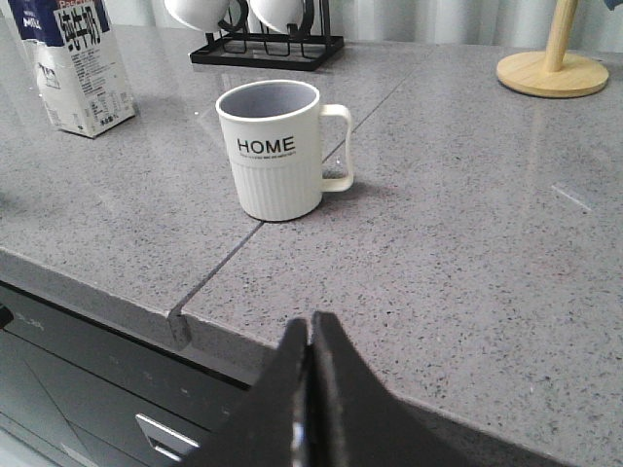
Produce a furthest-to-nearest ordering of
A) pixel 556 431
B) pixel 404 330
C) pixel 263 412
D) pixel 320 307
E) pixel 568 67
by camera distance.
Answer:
pixel 568 67
pixel 320 307
pixel 404 330
pixel 556 431
pixel 263 412

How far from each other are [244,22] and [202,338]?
1.827 feet

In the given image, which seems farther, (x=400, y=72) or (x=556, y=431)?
(x=400, y=72)

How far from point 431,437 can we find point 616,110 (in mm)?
570

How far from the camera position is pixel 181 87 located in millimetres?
709

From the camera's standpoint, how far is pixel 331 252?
370 mm

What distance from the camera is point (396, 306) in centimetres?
31.9

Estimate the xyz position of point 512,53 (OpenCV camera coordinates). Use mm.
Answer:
(292, -241, 693)

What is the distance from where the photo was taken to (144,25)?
3.418ft

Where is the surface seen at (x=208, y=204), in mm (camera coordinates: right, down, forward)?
(-92, -16, 442)

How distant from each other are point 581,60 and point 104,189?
1.918 ft

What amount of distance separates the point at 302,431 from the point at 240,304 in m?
0.27

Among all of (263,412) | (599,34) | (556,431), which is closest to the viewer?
(263,412)

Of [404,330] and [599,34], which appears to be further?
[599,34]

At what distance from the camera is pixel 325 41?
0.74m

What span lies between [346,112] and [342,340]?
30.4 cm

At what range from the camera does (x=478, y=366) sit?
0.28 meters

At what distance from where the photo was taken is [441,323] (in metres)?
0.30

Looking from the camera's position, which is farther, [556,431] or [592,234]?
[592,234]

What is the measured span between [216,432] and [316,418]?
0.106ft

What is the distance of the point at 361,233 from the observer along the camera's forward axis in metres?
0.39

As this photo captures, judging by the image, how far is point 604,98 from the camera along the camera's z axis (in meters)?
0.55

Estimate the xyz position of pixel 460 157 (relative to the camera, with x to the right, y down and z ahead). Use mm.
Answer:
(149, -64, 470)
